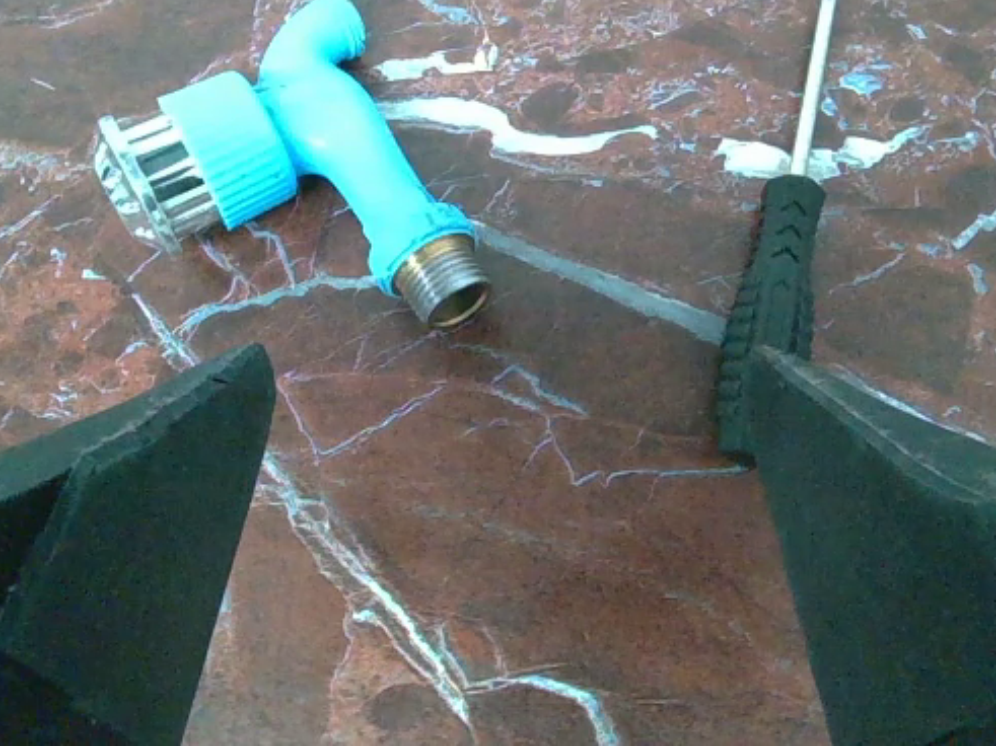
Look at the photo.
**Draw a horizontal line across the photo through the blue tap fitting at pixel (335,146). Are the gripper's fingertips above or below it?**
below

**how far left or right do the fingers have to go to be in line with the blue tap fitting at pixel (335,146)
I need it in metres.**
left 0.040 metres

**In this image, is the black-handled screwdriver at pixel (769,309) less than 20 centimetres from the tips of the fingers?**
yes

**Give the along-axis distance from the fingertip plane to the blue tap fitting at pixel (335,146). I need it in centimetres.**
approximately 7.2 centimetres

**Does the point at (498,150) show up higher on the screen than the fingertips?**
yes

